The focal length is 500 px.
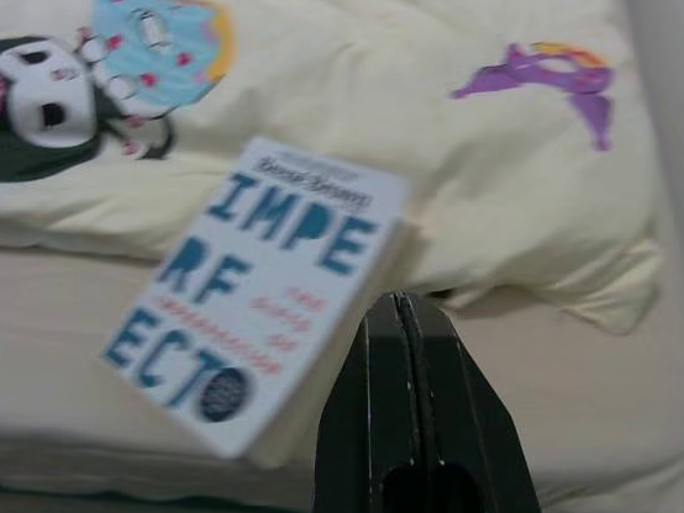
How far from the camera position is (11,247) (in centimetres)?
36.0

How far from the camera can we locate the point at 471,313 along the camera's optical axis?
367 millimetres

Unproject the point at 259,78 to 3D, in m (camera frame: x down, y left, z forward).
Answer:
(-0.140, 0.064, 0.390)

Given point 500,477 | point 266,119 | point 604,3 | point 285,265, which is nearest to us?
point 500,477

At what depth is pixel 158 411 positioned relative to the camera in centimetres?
32.7

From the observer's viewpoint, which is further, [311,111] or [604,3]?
[604,3]

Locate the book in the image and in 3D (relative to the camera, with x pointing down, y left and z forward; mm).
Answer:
[257,290], at (21, 53, 320)

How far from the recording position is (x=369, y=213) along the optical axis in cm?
32.6

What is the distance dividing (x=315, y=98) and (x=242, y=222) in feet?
0.39

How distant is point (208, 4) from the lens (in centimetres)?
43.0

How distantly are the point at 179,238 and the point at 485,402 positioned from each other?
314 mm

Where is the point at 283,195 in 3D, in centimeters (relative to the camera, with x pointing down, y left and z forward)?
(-4.3, 4.1, 35.0)

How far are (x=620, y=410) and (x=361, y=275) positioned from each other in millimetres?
215

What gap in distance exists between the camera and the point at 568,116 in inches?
14.31

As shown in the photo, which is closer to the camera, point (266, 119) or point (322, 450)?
point (322, 450)

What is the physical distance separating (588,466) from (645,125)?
26.3 cm

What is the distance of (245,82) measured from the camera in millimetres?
388

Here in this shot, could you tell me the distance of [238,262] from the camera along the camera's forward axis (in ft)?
1.09
